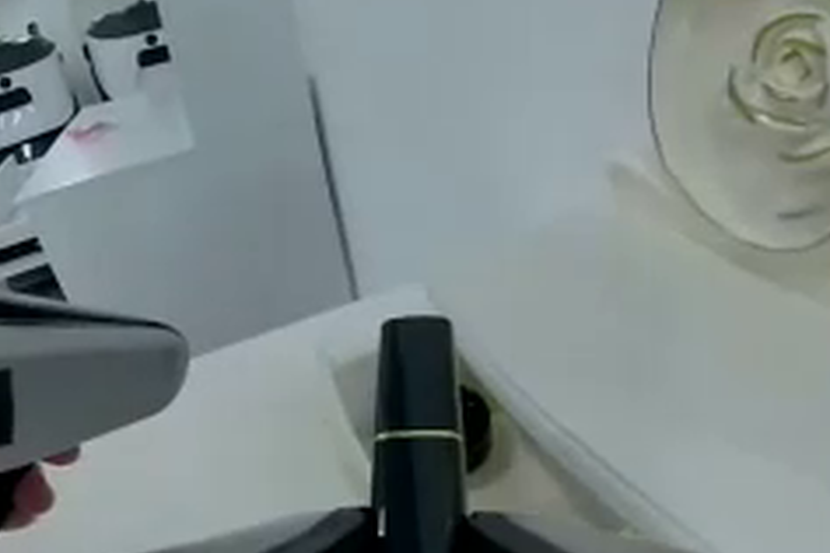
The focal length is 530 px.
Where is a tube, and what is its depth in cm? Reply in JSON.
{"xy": [418, 449], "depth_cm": 11.7}
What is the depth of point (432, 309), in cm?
25.1
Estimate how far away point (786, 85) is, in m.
0.164
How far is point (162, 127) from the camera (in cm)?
108.0
